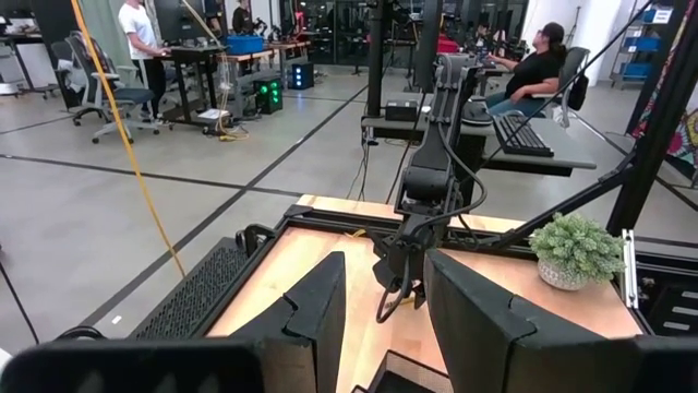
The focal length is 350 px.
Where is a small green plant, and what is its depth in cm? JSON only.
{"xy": [573, 243], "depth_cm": 63.9}
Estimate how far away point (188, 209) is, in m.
2.620
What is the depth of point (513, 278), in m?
0.722
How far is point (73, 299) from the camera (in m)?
1.792
